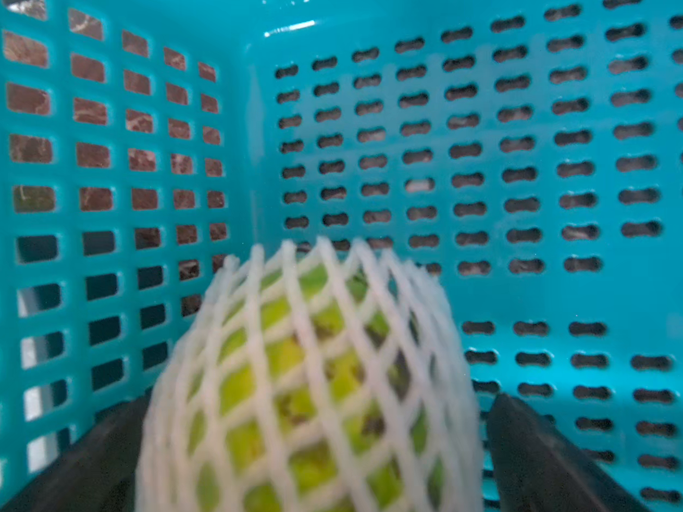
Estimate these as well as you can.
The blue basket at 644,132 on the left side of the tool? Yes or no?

No

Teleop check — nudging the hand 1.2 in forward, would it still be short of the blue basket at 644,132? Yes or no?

Yes

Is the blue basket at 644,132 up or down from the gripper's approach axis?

Up

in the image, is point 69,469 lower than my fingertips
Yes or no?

Yes

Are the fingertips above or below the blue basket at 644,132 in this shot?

Below

